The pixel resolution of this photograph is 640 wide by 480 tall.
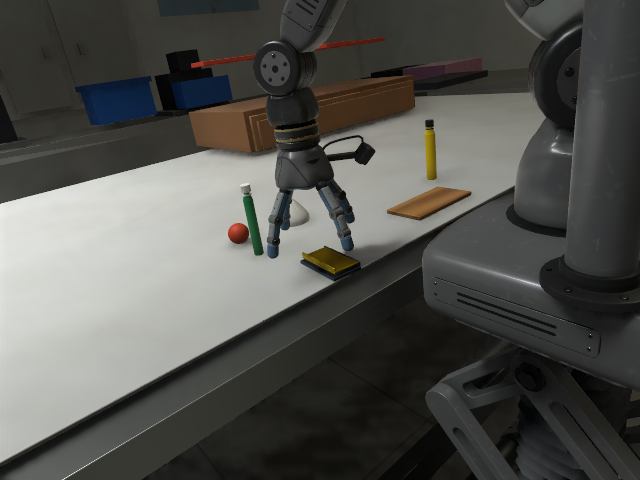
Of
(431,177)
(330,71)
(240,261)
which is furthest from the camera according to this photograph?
(330,71)

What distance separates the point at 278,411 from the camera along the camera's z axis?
159.6 cm

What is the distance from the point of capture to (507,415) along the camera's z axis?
1.437 m

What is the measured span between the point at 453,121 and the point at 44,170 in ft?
14.542

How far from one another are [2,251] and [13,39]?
420.2 centimetres

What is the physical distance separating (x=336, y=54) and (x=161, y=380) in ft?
22.324

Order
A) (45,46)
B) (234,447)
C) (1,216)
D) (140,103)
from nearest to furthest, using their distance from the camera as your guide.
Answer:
(1,216)
(234,447)
(140,103)
(45,46)

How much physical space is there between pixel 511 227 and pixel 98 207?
42.11 inches

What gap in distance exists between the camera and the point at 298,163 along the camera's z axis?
0.574m

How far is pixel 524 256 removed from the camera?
43.9 centimetres

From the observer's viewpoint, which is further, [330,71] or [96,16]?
[330,71]

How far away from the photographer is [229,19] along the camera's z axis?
5.453 meters

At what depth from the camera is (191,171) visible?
1.465m

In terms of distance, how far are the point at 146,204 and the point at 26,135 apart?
4178 mm

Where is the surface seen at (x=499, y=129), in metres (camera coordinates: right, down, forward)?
(0.568, -0.350, 1.395)

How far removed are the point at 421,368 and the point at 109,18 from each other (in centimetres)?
468.6

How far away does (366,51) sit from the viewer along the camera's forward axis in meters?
6.755

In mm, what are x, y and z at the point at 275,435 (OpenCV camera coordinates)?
(-151, 663, 1495)

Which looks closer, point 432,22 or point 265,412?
point 265,412

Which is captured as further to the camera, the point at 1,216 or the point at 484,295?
the point at 1,216

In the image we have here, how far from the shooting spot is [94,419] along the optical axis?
0.446 meters

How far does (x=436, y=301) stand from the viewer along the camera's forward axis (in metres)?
0.491

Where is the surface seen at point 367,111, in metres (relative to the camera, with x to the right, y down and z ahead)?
(0.197, -0.532, 1.825)
